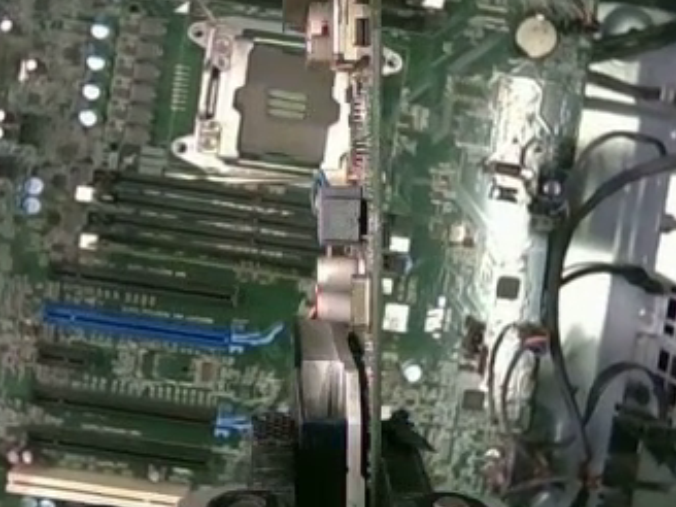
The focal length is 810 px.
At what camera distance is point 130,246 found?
0.387 meters

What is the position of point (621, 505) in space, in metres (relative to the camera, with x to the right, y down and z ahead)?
(0.119, 0.106, 0.356)

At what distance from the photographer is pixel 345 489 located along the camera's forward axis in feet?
0.442

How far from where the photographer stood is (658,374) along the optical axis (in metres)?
0.419

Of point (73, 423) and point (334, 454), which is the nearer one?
point (334, 454)

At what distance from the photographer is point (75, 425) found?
397 mm

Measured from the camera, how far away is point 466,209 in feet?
1.312

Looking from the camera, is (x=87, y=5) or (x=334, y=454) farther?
(x=87, y=5)

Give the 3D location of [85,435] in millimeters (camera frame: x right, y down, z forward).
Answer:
(-124, 89, 397)

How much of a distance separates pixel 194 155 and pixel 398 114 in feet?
0.329

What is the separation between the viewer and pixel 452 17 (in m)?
0.388

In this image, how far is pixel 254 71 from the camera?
0.381 meters

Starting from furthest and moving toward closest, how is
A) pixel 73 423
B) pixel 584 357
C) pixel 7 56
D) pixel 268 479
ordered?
pixel 584 357 > pixel 73 423 > pixel 7 56 > pixel 268 479

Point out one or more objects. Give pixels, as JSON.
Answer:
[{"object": "gpu", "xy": [341, 312]}]

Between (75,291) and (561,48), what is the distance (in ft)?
0.866

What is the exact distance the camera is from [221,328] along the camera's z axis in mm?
396

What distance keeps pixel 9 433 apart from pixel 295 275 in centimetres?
16.1

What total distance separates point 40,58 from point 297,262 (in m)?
0.157
